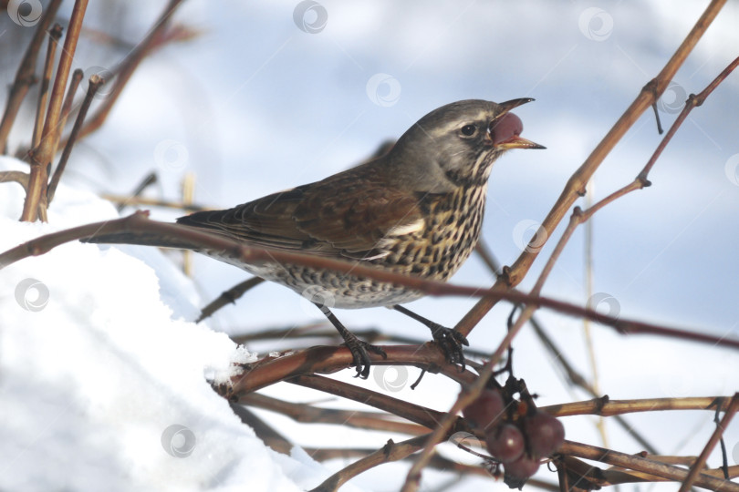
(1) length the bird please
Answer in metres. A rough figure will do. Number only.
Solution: 0.24
